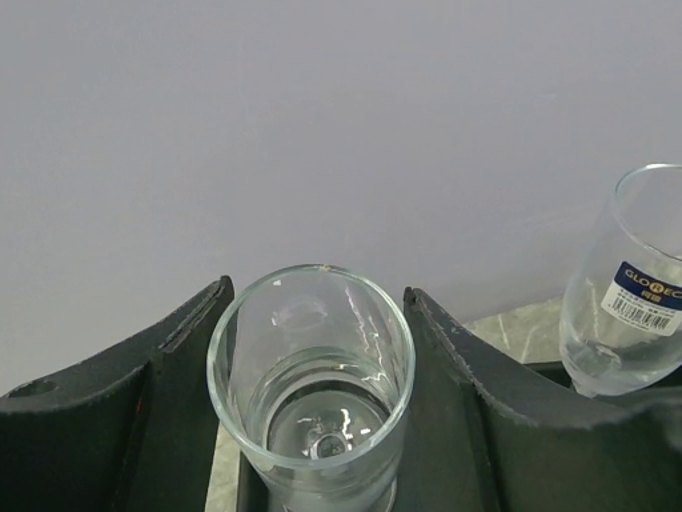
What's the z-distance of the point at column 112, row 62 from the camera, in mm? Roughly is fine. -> roughly 196 mm
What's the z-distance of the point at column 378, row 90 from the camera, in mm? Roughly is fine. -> roughly 238 mm
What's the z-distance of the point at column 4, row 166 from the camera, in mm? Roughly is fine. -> roughly 214 mm
